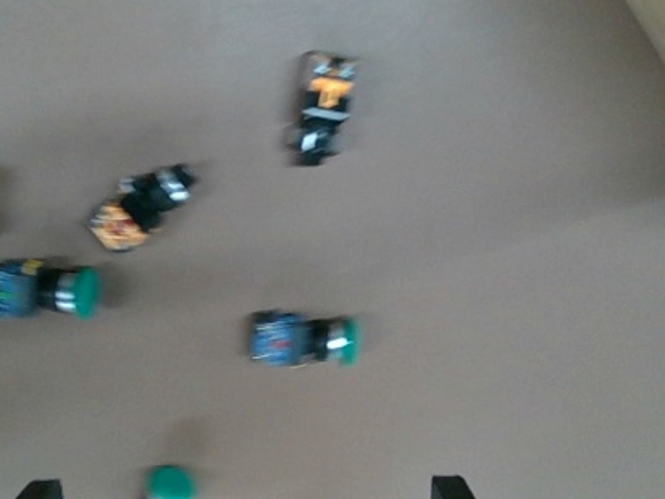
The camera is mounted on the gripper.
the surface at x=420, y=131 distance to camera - 464 mm
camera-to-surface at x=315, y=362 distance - 504 mm
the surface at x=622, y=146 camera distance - 495 mm
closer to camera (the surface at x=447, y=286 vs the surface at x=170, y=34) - the surface at x=170, y=34
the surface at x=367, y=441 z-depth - 536 mm
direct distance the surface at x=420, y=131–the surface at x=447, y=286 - 126 mm
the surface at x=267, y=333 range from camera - 463 mm
